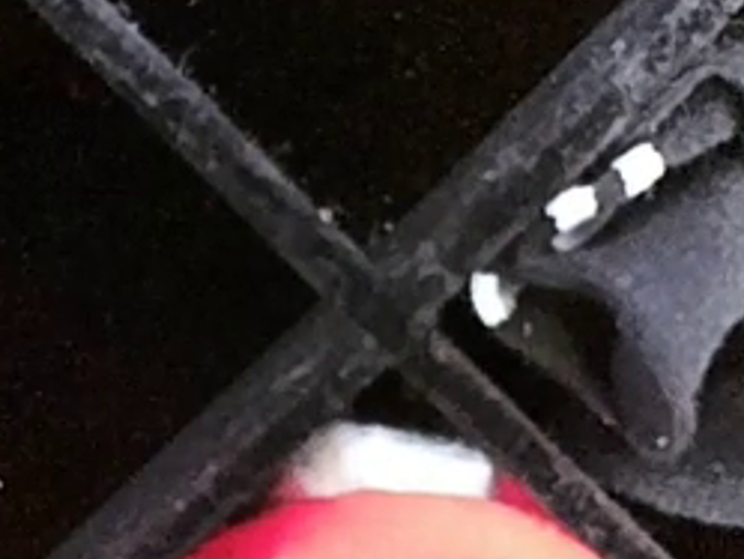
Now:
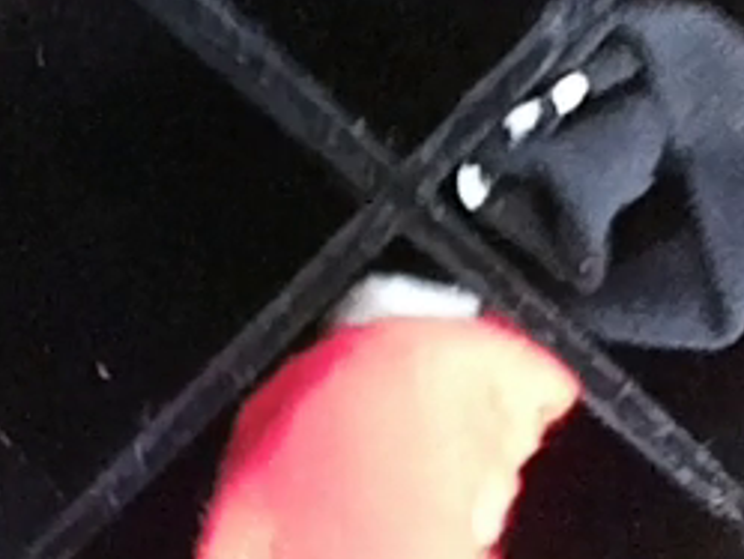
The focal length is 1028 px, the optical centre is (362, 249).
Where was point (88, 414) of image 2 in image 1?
out of view
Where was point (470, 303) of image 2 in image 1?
[479, 471]
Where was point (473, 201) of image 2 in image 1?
[489, 322]
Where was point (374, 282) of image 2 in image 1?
[344, 435]
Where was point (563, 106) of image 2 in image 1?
[630, 188]
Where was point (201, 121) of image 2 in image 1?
[123, 158]
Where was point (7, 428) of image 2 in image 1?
out of view
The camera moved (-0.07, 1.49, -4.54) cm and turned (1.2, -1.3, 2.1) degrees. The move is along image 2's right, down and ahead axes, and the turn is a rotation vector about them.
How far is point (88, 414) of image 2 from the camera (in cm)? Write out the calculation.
In image 1: out of view, so can't triangulate
Estimated depth ≈ 18.4 cm
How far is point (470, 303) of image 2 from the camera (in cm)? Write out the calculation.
In image 1: (479, 471)
Lens distortion: small
With the camera's turn undone = (479, 471) rotated by (-1.2, 1.3, -2.1) degrees = (512, 489)
Shift in y = 489 - 303 = 186 px
Pixels from centre = 489 - 249 = 240 px
Depth = (focal length * move down - pixels from centre * move ahead) / shift = (1028 * 1.49 - 240 * (-4.54)) / 186 = (1531.72 - (-1089.6)) / 186 = 2621.32 / 186 = 14.1 cm
